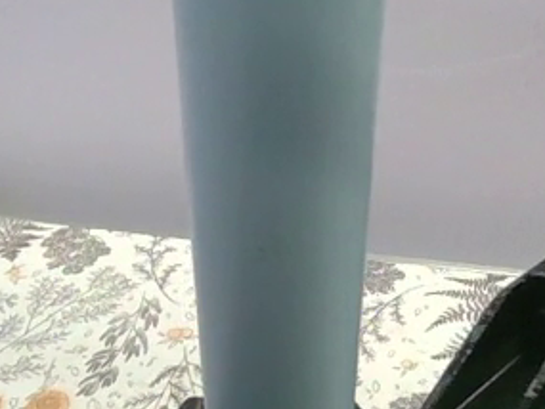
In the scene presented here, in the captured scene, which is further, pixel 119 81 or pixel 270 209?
pixel 119 81

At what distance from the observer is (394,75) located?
0.658m

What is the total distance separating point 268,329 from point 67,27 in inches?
25.18

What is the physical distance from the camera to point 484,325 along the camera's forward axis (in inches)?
7.32

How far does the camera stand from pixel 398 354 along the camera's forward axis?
56.1 centimetres

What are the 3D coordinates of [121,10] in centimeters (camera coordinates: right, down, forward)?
(-11.8, -15.0, 67.0)

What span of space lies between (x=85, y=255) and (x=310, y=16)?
617 mm

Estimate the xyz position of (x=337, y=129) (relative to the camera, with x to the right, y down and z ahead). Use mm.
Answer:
(6, -7, 76)

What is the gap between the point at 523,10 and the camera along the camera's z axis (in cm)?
61.8

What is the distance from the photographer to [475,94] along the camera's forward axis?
2.145 ft

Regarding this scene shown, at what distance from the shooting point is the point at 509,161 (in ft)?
2.216

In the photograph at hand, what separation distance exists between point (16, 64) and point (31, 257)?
168 mm

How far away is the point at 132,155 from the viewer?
73.2 cm

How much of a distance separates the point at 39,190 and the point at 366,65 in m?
0.727

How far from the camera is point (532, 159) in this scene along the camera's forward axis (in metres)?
0.671

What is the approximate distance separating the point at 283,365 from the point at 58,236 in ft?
2.048

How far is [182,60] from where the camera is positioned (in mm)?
77

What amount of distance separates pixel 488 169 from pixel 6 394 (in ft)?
1.355

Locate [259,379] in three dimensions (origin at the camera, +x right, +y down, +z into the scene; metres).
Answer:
(-0.001, 0.020, 0.090)

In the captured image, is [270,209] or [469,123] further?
[469,123]
